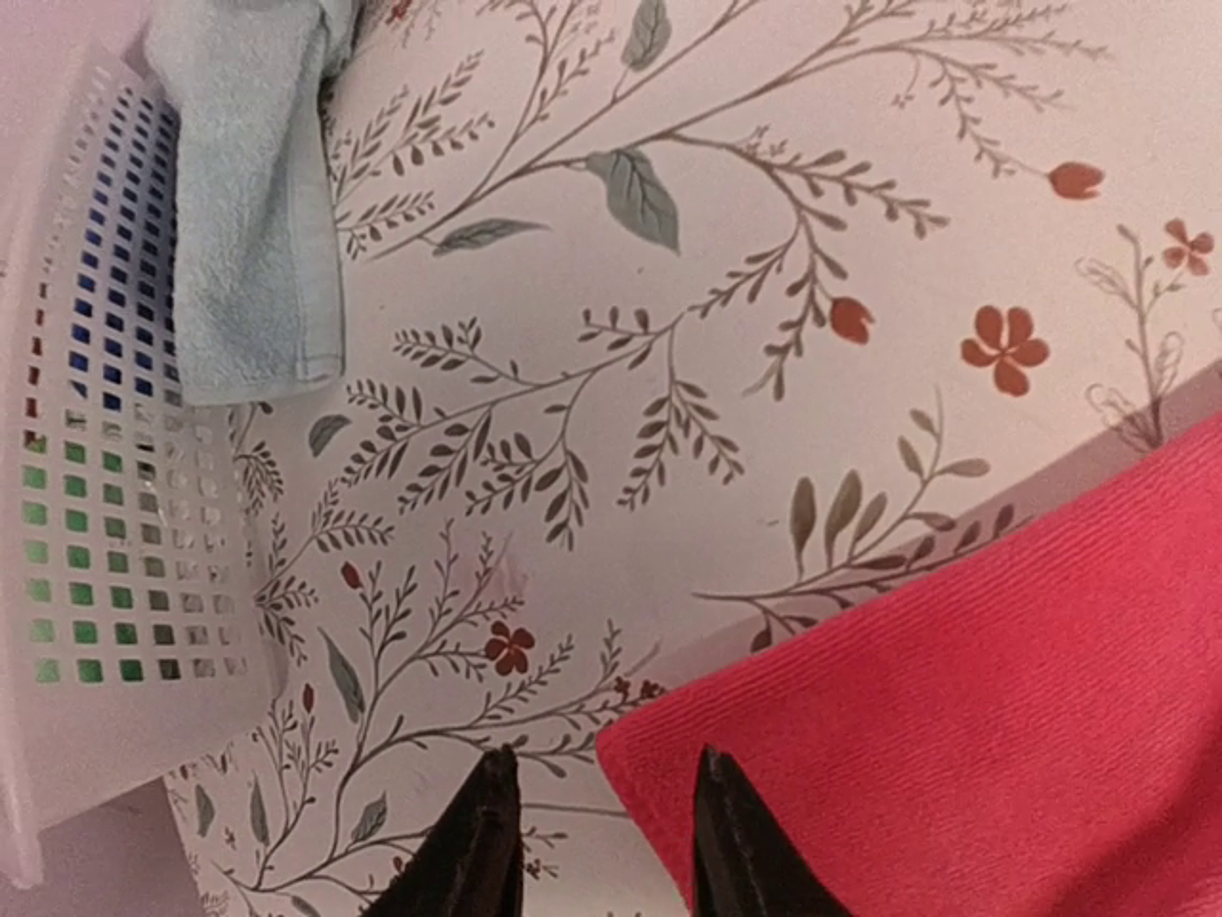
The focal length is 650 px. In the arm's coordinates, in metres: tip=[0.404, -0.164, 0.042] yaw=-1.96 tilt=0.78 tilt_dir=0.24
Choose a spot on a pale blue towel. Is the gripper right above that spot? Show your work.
Pale blue towel: at (239, 65)
Spot straight below the gripper: (680, 736)
Offset right in the image: about -0.135 m
Offset up in the image: about 0.194 m
Image right, in the arm's axes = (cos(yaw), sin(yaw)) = (cos(-1.96), sin(-1.96)) = (-0.379, -0.925)
Image up, in the arm's axes = (-sin(yaw), cos(yaw)) = (0.925, -0.379)
Move = offset right * image right + offset up * image up = -0.135 * (-0.379, -0.925) + 0.194 * (0.925, -0.379) = (0.231, 0.051) m
Goal = tip + move = (0.404, -0.164) + (0.231, 0.051) = (0.635, -0.113) m
Length of the move = sqrt(0.231^2 + 0.051^2) = 0.237 m
Lined up (within 0.02 m)? 0.237 >= 0.02, so no
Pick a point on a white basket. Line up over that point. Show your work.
White basket: at (134, 663)
Spot straight below the gripper: (680, 736)
Offset right in the image: about -0.138 m
Offset up in the image: about 0.000 m
Image right, in the arm's axes = (cos(yaw), sin(yaw)) = (cos(-1.96), sin(-1.96)) = (-0.379, -0.925)
Image up, in the arm's axes = (-sin(yaw), cos(yaw)) = (0.925, -0.379)
Move = offset right * image right + offset up * image up = -0.138 * (-0.379, -0.925) + 0.000 * (0.925, -0.379) = (0.052, 0.128) m
Goal = tip + move = (0.404, -0.164) + (0.052, 0.128) = (0.456, -0.036) m
Length of the move = sqrt(0.052^2 + 0.128^2) = 0.138 m
Lined up to begin with (within 0.02 m)? 0.138 >= 0.02, so no
